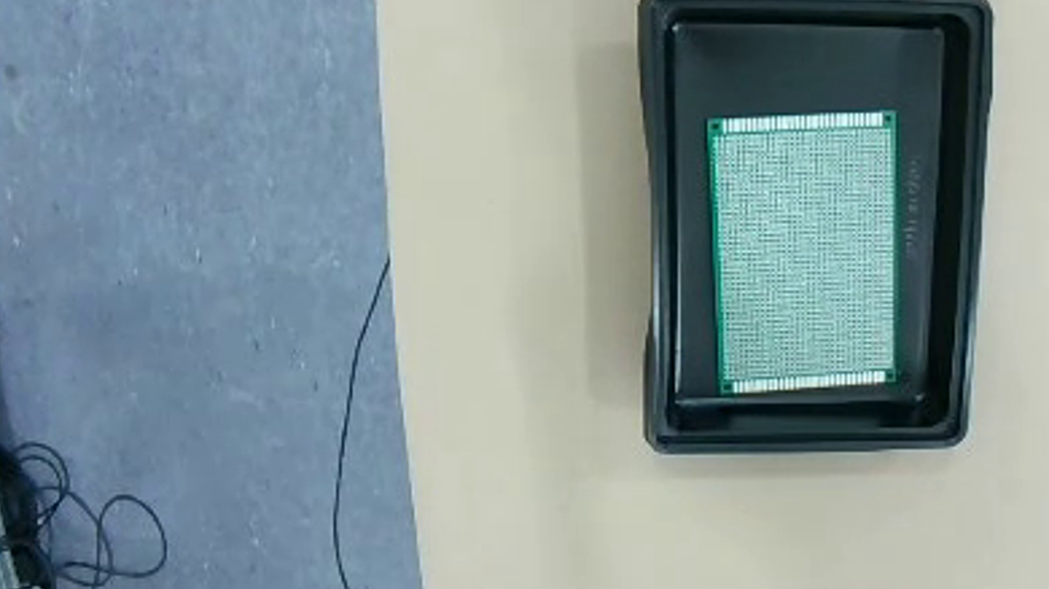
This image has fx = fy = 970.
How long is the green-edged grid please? 118 mm
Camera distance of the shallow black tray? 381 mm
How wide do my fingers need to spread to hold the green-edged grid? 80 mm
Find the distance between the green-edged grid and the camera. 397 mm
